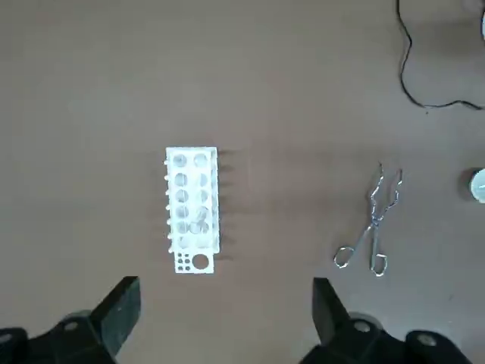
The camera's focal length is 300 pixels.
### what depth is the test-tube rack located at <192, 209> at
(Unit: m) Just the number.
0.509

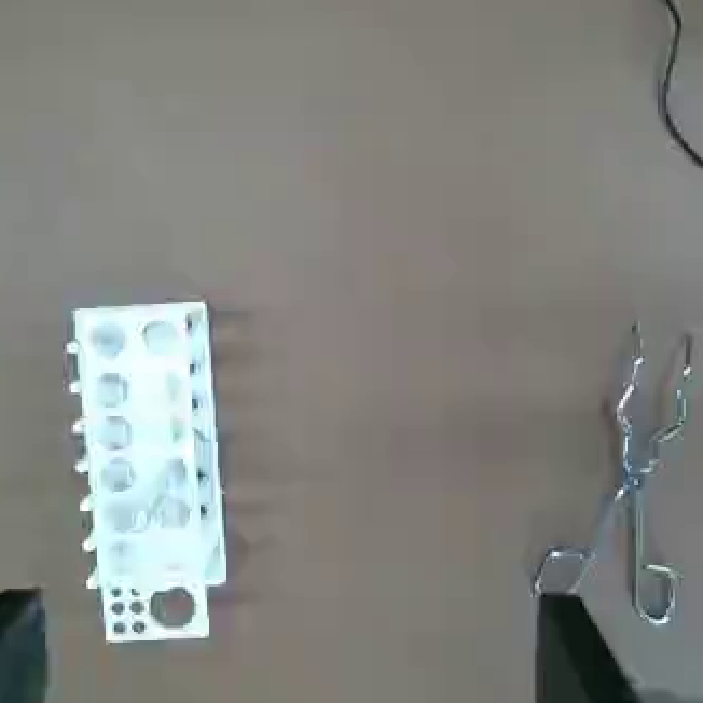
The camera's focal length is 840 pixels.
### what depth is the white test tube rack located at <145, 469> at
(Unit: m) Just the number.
0.549

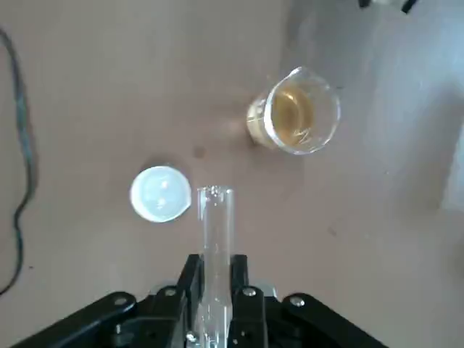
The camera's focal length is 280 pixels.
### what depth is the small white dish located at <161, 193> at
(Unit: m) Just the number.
0.333

